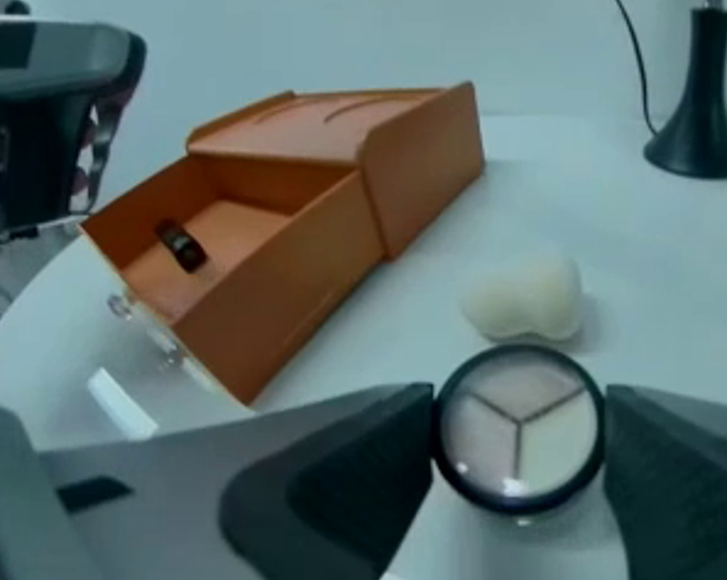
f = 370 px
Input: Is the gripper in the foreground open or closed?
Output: The gripper is closed around a round object.
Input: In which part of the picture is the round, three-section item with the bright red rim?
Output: Its rim is black, not red; lower right.
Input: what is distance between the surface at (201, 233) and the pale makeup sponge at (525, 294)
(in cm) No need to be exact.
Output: 30
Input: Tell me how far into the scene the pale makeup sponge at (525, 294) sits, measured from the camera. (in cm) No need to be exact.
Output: 14
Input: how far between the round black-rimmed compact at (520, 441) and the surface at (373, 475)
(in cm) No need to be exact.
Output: 4
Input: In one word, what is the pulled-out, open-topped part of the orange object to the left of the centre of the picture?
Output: Drawer
